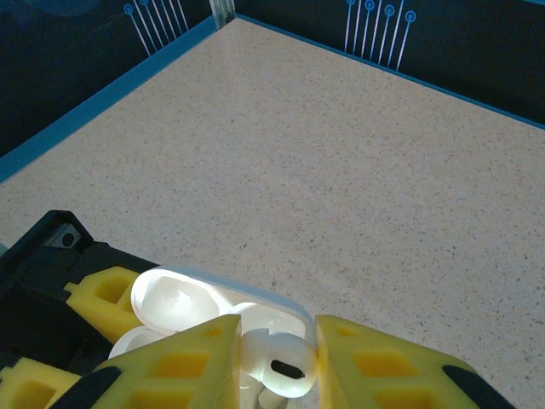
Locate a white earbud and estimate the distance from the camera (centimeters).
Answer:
(294,351), 8.4 centimeters

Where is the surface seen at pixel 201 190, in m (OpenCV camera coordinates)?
(-0.105, -0.026, 0.487)

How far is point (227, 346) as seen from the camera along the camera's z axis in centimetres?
7.2

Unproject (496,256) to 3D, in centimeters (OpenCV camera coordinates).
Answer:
(26.3, 5.8, 38.9)

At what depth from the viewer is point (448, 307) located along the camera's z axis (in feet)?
1.195

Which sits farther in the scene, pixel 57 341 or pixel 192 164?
pixel 192 164

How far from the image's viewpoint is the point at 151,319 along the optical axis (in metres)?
0.106

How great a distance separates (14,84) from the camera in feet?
1.799

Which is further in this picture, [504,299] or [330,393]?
[504,299]

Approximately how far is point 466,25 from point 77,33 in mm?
638

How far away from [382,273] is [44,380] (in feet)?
1.161

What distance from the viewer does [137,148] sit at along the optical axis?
54.8 centimetres

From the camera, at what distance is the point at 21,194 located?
0.519 metres

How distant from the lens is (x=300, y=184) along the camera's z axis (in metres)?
0.474

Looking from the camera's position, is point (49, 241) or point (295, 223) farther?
point (295, 223)

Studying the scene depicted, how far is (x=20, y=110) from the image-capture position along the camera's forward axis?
573 mm

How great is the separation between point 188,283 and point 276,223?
1.122 ft

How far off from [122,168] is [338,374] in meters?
0.538
